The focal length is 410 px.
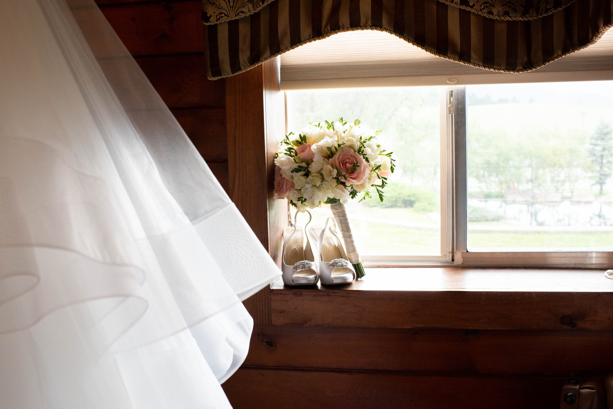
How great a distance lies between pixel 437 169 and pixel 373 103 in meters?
0.31

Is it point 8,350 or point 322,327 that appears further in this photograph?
point 322,327

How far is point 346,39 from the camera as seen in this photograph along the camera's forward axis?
124 centimetres

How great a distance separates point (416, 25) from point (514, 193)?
0.68 metres

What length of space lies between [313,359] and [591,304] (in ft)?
2.51

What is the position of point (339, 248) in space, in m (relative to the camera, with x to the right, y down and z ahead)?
(0.10, 0.13, 1.23)

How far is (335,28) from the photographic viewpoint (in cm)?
103

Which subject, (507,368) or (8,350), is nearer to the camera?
(8,350)

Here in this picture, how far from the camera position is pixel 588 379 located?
100 cm

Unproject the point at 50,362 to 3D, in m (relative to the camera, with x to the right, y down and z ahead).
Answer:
(-0.29, 0.18, 0.47)

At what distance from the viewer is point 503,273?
127cm

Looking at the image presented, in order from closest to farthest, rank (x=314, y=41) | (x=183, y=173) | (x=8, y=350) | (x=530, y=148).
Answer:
(x=8, y=350)
(x=183, y=173)
(x=314, y=41)
(x=530, y=148)

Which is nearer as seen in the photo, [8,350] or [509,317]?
[8,350]

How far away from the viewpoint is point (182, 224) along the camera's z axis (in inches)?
23.0

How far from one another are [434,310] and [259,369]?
54 centimetres

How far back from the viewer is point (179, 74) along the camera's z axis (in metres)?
1.18

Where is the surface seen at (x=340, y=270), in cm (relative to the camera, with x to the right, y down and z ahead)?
(10, 20, 120)

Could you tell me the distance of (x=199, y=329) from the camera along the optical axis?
63cm

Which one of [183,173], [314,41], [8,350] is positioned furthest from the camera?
[314,41]

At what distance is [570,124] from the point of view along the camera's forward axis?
51.7 inches

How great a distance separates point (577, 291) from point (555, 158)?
1.53ft

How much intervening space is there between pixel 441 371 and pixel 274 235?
2.03 feet

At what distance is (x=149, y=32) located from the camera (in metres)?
1.17
